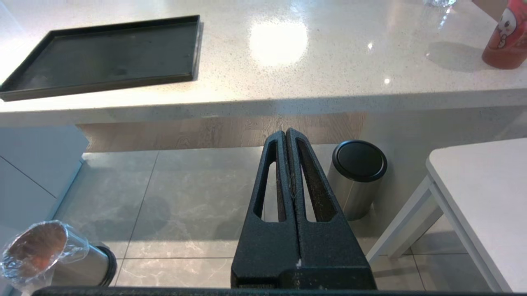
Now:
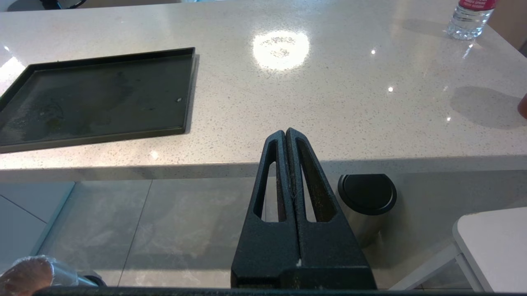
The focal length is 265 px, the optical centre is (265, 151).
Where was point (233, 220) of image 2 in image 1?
[233, 196]
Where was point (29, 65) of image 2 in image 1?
[50, 31]
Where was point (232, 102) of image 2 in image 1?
[233, 57]
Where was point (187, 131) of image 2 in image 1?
[195, 79]
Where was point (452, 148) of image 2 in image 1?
[423, 86]
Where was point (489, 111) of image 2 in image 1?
[457, 60]
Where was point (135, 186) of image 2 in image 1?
[139, 166]
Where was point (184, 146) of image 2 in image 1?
[192, 90]
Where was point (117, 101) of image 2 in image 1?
[131, 58]
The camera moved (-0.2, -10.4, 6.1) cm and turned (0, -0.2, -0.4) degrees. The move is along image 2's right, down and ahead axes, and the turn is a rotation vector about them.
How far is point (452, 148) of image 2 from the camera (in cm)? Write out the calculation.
In image 1: (423, 86)
Lens distortion: small
With the camera's turn undone = (423, 86) rotated by (0, 0.2, 0.4) degrees = (425, 87)
Disparity in y = 87 − 148 = -61 px
Pixels from centre = 87 − 151 = -64 px
Depth = (focal length × move down − pixels from centre × move ahead) ÷ disparity = (265 × (-10.4) − (-64) × 6.1) ÷ (-61) = (-2756 − (-390.4)) ÷ (-61) = -2365.6 ÷ (-61) = 38.8 cm
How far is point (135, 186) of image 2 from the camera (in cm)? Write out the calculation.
In image 1: (139, 166)
Lens distortion: small
With the camera's turn undone = (139, 166) rotated by (0, 0.2, 0.4) degrees = (140, 165)
Disparity in y = 165 − 186 = -21 px
Pixels from centre = 165 − 151 = 14 px
Depth = (focal length × move down − pixels from centre × move ahead) ÷ disparity = (265 × (-10.4) − 14 × 6.1) ÷ (-21) = (-2756 − 85.4) ÷ (-21) = -2841.4 ÷ (-21) = 135.3 cm
